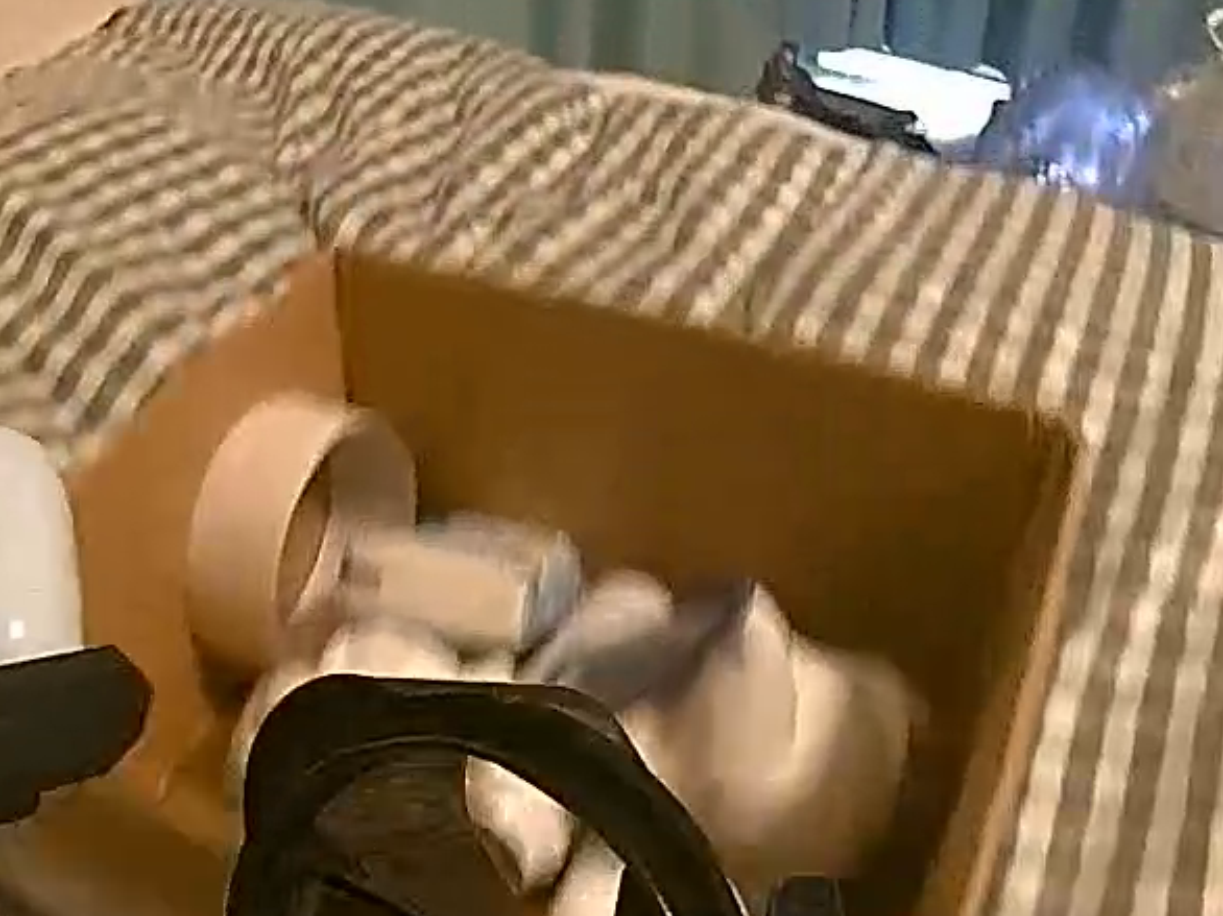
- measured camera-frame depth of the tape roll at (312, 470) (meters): 0.324
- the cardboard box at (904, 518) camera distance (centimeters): 35.5
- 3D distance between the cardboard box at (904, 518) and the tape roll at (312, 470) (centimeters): 16.1
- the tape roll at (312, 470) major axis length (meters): 0.077
